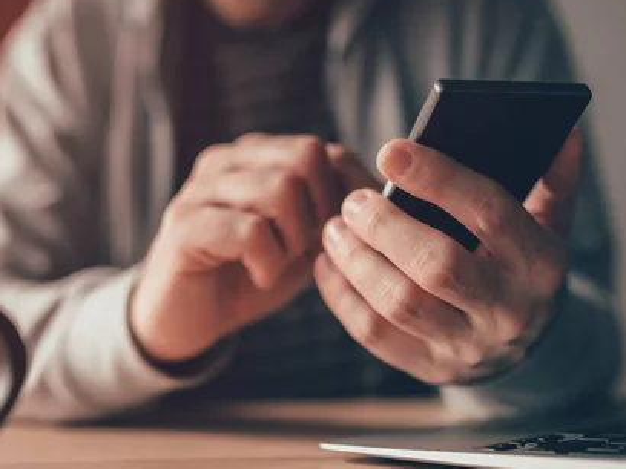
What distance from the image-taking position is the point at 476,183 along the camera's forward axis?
0.47 meters

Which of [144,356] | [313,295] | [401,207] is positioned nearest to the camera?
[401,207]

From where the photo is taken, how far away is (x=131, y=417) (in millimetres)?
677

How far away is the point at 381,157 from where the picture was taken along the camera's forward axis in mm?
457

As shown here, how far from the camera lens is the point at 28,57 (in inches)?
40.9

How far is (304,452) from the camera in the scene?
51cm

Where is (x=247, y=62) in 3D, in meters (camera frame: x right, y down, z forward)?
(-0.08, -0.20, 1.04)

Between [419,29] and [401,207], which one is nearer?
[401,207]

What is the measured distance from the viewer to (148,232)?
3.38 feet

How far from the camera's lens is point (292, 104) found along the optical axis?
1031mm

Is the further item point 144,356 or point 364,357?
point 364,357

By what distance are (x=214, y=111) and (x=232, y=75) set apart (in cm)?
5

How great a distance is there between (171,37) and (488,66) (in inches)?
14.5

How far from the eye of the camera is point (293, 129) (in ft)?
3.38

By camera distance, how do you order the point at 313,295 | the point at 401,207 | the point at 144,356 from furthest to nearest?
1. the point at 313,295
2. the point at 144,356
3. the point at 401,207

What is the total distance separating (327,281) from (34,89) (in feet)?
1.91

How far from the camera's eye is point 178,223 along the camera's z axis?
1.96 ft

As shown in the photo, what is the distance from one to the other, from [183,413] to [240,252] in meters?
0.19

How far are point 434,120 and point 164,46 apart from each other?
2.09 ft

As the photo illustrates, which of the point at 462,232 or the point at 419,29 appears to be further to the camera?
the point at 419,29

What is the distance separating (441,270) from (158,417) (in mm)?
292

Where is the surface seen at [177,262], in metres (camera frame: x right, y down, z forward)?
(-0.09, 0.02, 0.60)

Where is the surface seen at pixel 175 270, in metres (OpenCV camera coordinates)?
(-0.09, 0.02, 0.60)
